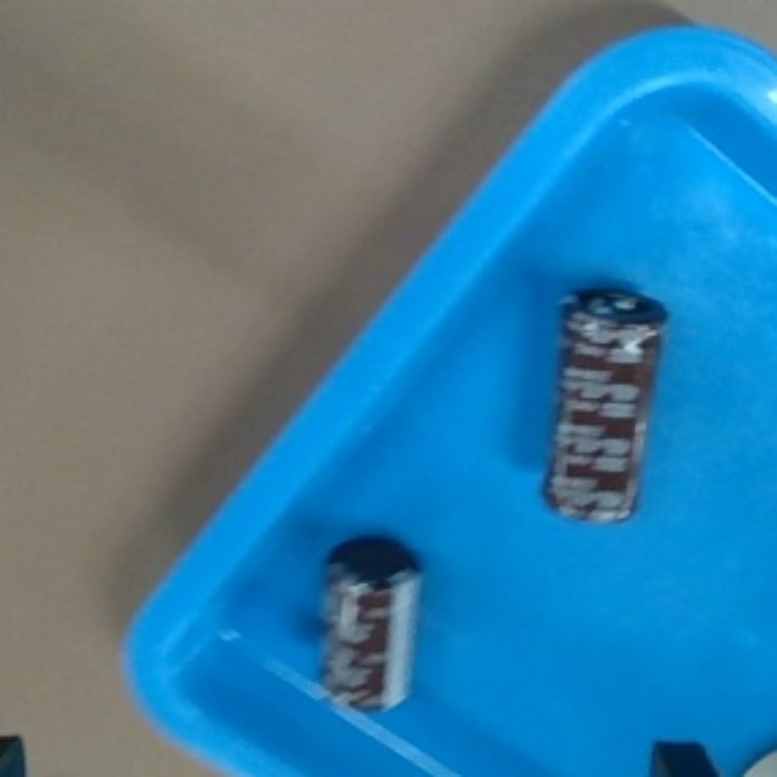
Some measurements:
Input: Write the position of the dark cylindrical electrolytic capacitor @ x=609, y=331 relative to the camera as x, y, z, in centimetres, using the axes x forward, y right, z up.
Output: 27.5, 5.3, 1.8
